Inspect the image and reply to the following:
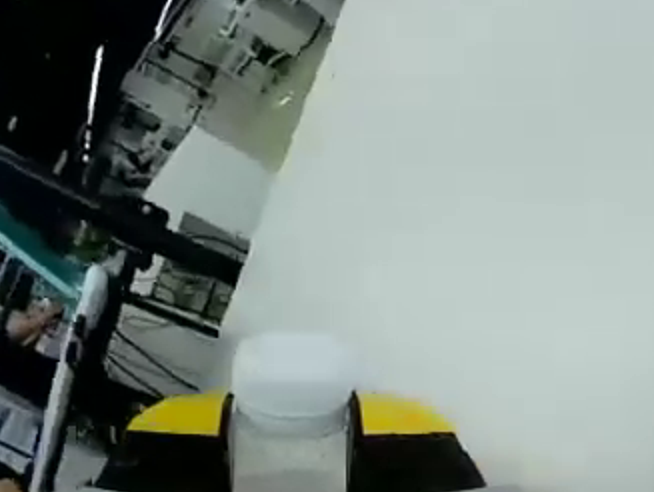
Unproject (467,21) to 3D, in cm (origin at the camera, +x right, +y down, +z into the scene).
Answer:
(11.6, -17.5, 28.8)

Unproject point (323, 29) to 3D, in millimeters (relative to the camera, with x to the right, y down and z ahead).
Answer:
(-6, -2070, 3658)

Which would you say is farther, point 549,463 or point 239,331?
point 239,331

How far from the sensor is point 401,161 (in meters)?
0.294

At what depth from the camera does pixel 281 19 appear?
3.576 m

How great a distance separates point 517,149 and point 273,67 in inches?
180.98

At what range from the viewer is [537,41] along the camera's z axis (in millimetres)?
213

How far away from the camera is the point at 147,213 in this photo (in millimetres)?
464

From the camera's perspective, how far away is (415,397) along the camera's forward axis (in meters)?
0.196

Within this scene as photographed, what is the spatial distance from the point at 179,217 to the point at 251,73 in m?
3.182

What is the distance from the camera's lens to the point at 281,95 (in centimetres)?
389.9

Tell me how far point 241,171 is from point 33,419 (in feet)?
11.029

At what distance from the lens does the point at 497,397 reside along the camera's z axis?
15.9cm

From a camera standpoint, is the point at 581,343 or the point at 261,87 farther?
the point at 261,87

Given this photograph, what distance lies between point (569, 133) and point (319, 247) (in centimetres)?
21.5

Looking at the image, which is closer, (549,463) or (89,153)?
(549,463)

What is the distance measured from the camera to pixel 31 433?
9.109 feet

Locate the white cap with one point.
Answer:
[293, 373]
